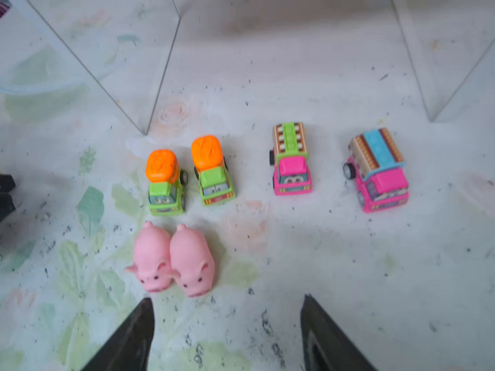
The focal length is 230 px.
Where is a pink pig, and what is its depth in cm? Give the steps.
Pixel: (193, 263)
Edge pixels: (171, 262), (213, 258)
Span in pixels = √((213 − 171)² + (262 − 258)²) = 42 px
Real span ≈ 3.0 cm
Depth = focal length × real span ÷ span in pixels = 230 × 3.0 ÷ 42 = 16.4 cm
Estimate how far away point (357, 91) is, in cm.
22.1
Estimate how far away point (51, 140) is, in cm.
29.4
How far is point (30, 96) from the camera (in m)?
0.350
